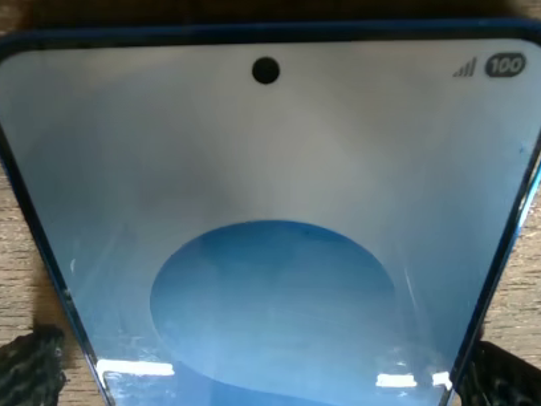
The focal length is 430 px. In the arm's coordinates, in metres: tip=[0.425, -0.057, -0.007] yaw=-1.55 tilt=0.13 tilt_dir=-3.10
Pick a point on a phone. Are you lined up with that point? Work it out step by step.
Phone: pixel (273, 174)
Going straight down, the gripper lands at: (263, 360)
Gap right in the image ≈ 0.001 m
Gap up in the image ≈ 0.049 m
Image right, in the arm's axes = (cos(yaw), sin(yaw)) = (cos(-1.55), sin(-1.55)) = (0.021, -1.000)
Image up, in the arm's axes = (-sin(yaw), cos(yaw)) = (1.000, 0.021)
Move = gap right × image right + gap up × image up = 0.001 × (0.021, -1.000) + 0.049 × (1.000, 0.021) = (0.049, 0.000) m
New position = tip + move = (0.425, -0.057) + (0.049, 0.000) = (0.474, -0.057) m
Length of the move = √(0.049² + 0.000²) = 0.049 m
Lined up (within 0.02 m)? 0.049 ≥ 0.02, so no
